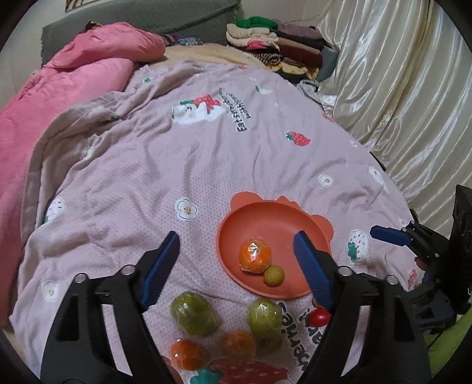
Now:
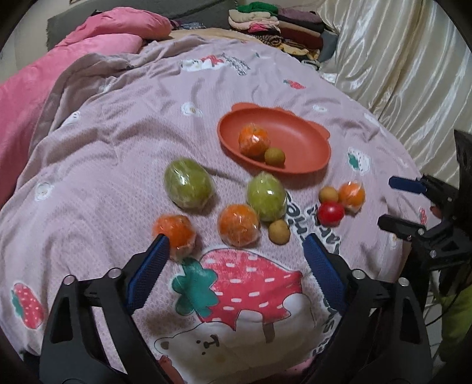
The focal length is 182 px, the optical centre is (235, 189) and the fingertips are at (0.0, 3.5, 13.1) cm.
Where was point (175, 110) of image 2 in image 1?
[168, 206]
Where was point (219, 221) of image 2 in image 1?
[223, 345]
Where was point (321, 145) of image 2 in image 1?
[323, 250]
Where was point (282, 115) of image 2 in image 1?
[285, 208]
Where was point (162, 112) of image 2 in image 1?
[153, 211]
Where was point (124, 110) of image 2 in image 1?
[111, 206]
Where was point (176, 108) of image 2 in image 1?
[168, 204]
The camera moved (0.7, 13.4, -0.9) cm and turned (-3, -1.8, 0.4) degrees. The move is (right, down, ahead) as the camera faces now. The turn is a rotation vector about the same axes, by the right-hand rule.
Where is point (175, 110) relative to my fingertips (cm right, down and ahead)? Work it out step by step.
Match in image 1: (168, 206)
Lens distortion: too large to triangulate
Estimated depth ≈ 24.7 cm
Right of the camera ≈ -9.2 cm
Down from the camera ≈ -12.0 cm
Offset = (right, down, depth) − fingertips = (-9.2, -12.0, 24.7) − (0.0, 3.5, 13.1) = (-9.2, -15.5, 11.6) cm
Between the fingers? no
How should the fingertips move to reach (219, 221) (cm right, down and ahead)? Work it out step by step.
Match in image 1: (223, 345)
Lens distortion: too large to triangulate
Estimated depth ≈ 16.0 cm
Right of the camera = (x − centre x) × depth / focal length = (219 − 235) × 16.0 / 182 = -1.4 cm
Down from the camera = (y − centre y) × depth / focal length = (221 − 189) × 16.0 / 182 = 2.8 cm
Offset = (right, down, depth) − fingertips = (-1.4, 2.8, 16.0) − (0.0, 3.5, 13.1) = (-1.4, -0.7, 2.9) cm
Between the fingers? no
